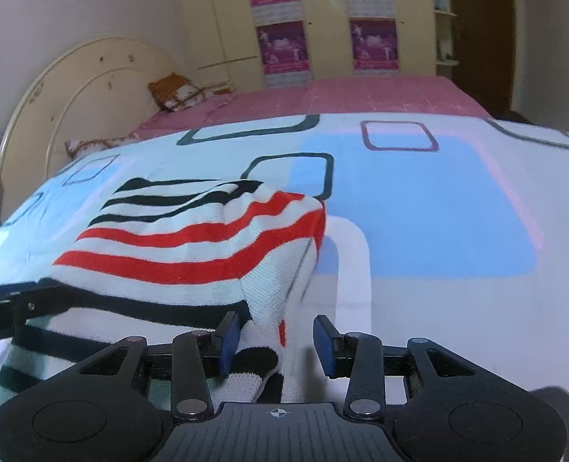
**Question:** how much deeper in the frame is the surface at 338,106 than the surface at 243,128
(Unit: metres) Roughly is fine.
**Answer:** about 0.75 m

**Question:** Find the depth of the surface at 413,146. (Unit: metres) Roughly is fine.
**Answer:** about 0.36 m

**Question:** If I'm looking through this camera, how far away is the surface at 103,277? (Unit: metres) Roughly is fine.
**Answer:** about 0.17 m

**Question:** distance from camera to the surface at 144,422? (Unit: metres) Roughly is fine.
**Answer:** about 0.04 m

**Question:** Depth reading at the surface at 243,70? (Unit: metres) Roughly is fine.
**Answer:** about 2.22 m

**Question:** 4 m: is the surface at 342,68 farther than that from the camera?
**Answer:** no

